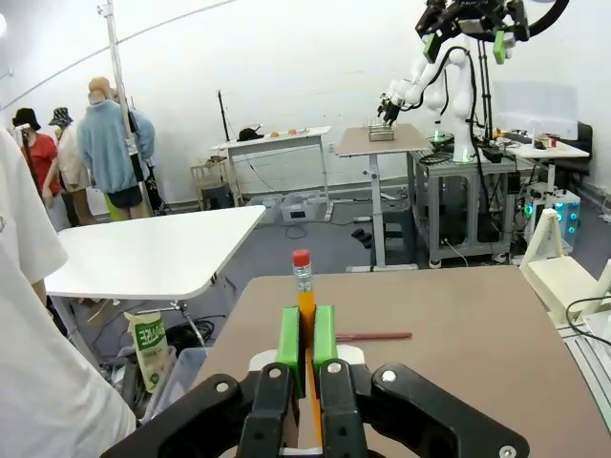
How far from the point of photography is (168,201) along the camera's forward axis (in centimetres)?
452.6

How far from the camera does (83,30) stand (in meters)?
3.595

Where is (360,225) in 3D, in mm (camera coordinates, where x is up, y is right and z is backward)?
(117, 523, -3371)

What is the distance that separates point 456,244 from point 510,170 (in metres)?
0.676

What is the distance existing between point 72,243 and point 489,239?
8.310 feet

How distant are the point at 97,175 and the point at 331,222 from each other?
2254 millimetres

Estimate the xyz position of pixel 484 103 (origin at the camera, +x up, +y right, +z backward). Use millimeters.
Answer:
(1017, 1345, -2257)

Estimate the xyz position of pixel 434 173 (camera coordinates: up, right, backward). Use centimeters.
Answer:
(40.2, 79.7, -203.8)

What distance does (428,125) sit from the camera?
11.633 feet

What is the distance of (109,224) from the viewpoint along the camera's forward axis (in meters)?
1.375

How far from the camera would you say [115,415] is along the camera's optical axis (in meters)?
0.499

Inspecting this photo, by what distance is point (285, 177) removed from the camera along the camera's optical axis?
4.227 m

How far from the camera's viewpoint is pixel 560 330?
24.52 inches

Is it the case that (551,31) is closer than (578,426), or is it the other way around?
(578,426)

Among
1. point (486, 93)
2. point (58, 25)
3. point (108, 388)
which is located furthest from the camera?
point (58, 25)

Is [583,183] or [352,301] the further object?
[583,183]

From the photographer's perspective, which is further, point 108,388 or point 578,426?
point 108,388

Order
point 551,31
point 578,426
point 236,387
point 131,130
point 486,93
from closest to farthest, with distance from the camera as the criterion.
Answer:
1. point 236,387
2. point 578,426
3. point 131,130
4. point 486,93
5. point 551,31

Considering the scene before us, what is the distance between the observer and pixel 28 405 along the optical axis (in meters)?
0.320

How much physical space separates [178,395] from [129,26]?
441.8 cm

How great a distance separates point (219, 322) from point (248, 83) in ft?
9.355

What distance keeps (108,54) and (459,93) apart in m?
4.471

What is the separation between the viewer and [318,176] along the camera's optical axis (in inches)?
164.85
